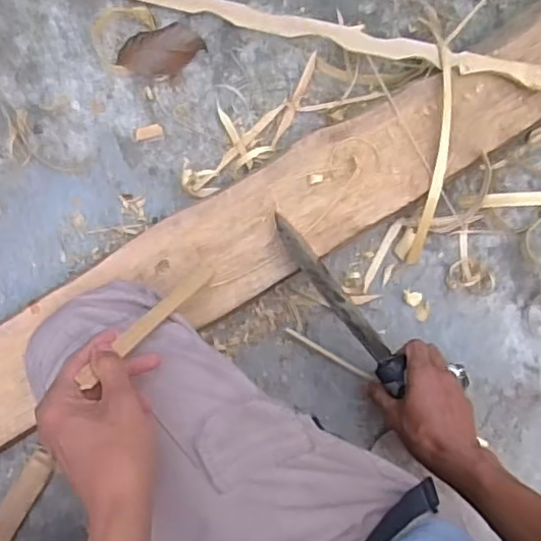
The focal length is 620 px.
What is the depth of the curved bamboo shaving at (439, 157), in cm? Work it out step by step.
Edge pixels: (447, 48), (415, 261)
Real size: about 23.0 cm
Size in the image = sqrt((447 - 415)^2 + (261 - 48)^2) = 215 px
Distance = focal length * real size / size in the image = 620 * 23.0 / 215 = 66.3 cm
